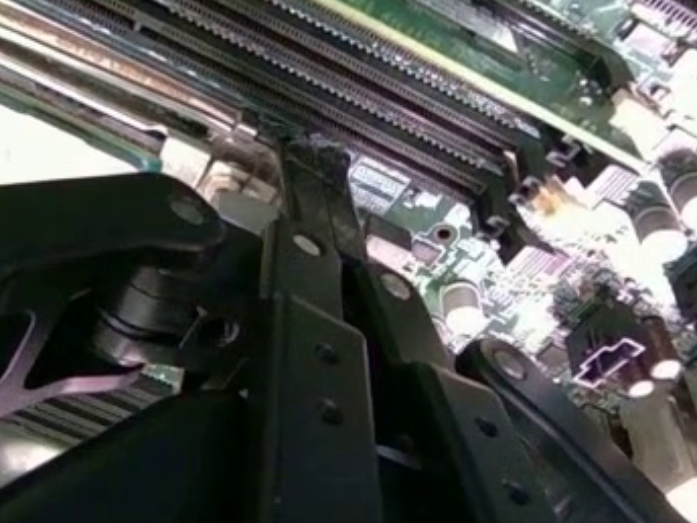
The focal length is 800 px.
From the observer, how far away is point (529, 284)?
0.582 feet

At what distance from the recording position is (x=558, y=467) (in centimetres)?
11.0

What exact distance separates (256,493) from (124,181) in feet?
0.18

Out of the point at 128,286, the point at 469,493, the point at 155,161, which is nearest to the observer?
the point at 469,493

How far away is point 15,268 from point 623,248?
0.13 m

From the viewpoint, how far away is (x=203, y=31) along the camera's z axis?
0.454 feet

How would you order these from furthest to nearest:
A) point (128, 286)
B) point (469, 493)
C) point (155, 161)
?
point (155, 161), point (128, 286), point (469, 493)

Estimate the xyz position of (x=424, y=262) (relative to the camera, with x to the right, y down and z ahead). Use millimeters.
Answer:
(16, 0, 174)

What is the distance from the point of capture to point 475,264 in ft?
0.57

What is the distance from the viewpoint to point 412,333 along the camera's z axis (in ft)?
0.39

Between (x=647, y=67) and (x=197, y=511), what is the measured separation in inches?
4.38

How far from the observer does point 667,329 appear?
0.18m

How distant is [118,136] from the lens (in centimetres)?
15.0

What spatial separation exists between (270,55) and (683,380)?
120 millimetres

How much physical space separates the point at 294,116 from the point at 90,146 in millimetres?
39

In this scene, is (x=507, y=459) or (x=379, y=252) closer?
(x=507, y=459)

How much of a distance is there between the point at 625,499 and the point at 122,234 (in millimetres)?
70

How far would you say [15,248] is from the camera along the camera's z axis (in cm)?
8.5

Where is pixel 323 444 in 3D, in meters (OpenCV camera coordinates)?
(-0.003, 0.017, 0.077)

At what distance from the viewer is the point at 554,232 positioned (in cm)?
14.6

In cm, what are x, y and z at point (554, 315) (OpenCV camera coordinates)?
(4.4, 1.2, 18.3)

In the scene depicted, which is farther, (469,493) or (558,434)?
(558,434)

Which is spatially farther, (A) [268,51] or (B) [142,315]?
(A) [268,51]
